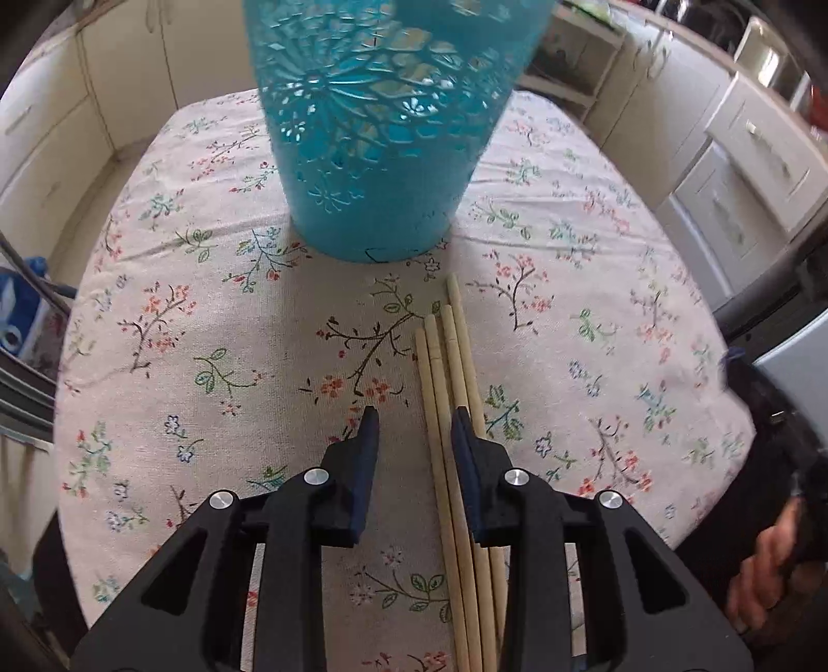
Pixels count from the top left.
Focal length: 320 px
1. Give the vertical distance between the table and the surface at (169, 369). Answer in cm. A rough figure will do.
0
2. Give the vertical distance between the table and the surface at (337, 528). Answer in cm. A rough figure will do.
6
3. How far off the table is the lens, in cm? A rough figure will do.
13
